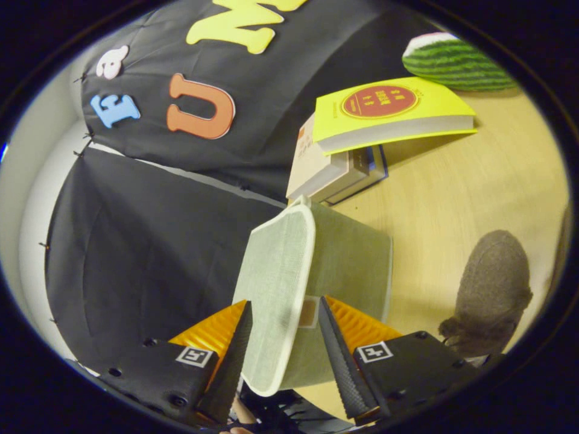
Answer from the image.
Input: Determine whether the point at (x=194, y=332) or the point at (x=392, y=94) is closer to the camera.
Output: The point at (x=194, y=332)
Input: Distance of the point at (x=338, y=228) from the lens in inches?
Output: 8.1 inches
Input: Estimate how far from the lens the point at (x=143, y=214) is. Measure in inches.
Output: 34.5 inches
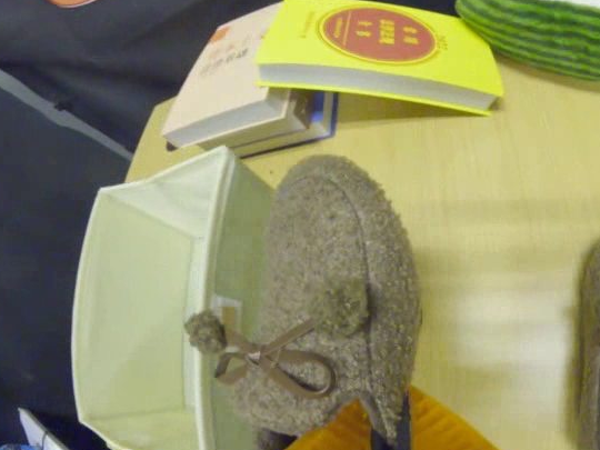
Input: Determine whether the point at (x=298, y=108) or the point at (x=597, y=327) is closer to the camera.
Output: The point at (x=597, y=327)
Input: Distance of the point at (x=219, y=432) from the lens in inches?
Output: 7.7 inches
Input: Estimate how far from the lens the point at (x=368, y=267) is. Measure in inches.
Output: 5.0 inches
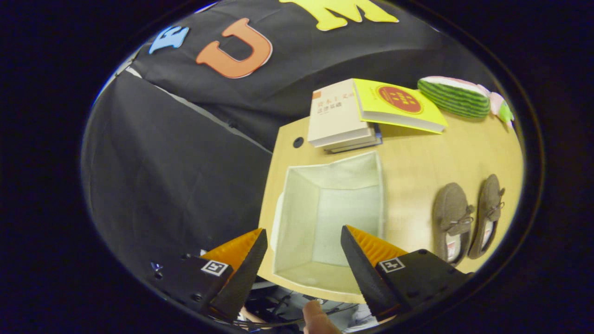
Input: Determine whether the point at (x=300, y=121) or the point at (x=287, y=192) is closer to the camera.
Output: The point at (x=287, y=192)
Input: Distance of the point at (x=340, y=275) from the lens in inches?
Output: 9.5 inches
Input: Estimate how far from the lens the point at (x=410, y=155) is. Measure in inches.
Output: 12.9 inches
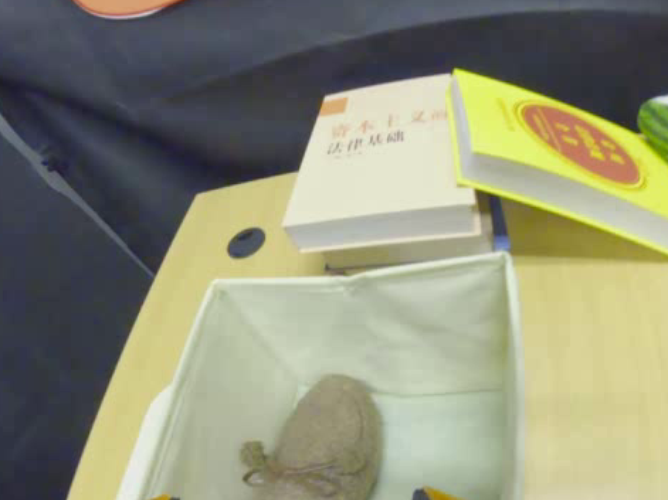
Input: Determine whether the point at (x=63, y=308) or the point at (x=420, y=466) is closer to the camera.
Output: The point at (x=420, y=466)
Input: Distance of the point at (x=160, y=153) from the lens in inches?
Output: 29.6 inches
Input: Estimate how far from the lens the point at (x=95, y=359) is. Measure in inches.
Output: 32.0 inches
